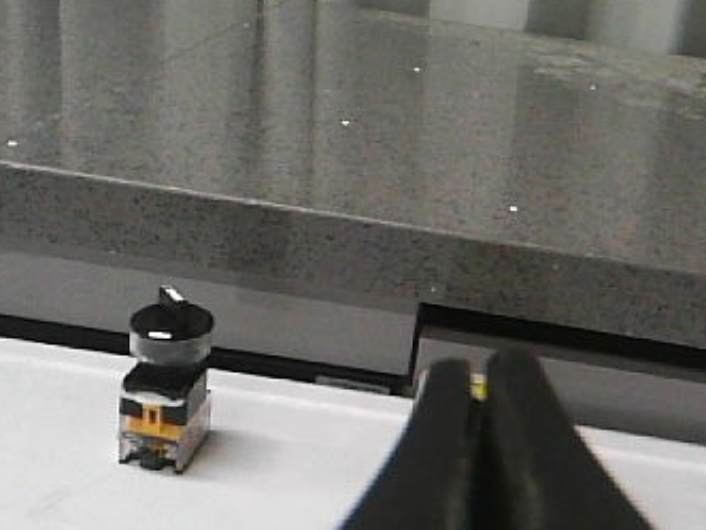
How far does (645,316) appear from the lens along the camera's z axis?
19.72 inches

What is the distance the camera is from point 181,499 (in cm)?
46.3

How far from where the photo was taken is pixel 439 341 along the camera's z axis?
1.785 ft

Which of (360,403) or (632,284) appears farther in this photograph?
(360,403)

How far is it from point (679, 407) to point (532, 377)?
462 mm

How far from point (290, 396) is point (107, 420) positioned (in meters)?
0.087

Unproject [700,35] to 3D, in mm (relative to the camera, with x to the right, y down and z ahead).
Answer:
(377, -248, 1090)

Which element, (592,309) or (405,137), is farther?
(405,137)

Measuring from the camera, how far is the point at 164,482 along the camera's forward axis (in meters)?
0.473

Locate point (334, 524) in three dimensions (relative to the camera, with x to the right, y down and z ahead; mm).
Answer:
(-6, 107, 455)

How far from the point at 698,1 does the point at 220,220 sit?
0.741m

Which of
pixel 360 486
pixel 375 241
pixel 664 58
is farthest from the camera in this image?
pixel 664 58

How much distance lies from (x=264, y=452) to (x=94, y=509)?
7.9 centimetres

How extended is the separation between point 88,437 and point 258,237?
0.383 ft

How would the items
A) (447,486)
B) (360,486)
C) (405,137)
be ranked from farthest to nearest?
(405,137), (360,486), (447,486)

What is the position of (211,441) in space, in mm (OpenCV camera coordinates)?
(-63, 79, 503)

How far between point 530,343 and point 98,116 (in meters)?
0.287

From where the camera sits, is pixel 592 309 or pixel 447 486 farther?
pixel 592 309

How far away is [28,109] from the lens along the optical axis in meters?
0.630

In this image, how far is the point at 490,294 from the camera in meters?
0.513

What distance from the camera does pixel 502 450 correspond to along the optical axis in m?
0.092

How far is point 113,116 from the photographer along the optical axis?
635mm

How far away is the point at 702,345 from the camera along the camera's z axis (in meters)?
0.501
